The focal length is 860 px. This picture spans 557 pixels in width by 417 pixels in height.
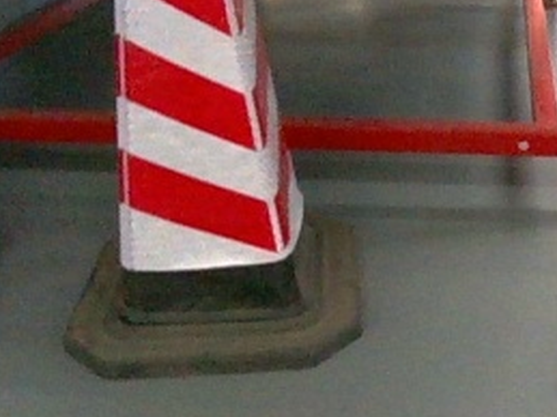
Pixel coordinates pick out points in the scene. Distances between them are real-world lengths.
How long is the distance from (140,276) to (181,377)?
13.6cm

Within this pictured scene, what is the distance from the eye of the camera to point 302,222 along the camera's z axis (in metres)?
1.182

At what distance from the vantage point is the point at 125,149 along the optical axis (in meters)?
1.053

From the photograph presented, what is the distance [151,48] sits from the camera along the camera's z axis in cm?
101.0

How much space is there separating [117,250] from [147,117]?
0.328 m

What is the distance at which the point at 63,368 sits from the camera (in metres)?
1.109

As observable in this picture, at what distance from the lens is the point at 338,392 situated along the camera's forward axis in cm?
100.9

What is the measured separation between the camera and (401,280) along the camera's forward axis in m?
1.213

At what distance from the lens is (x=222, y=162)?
3.430ft

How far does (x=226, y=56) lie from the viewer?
3.303ft

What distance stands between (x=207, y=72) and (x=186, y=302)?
290 millimetres

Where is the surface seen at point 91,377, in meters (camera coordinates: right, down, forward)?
(-0.222, 0.207, 1.089)

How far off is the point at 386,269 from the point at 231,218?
288 mm

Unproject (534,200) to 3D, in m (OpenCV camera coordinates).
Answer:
(0.425, -0.014, 1.401)

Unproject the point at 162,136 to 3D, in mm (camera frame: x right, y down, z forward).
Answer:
(-129, -81, 1040)

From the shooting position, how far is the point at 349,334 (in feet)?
3.569
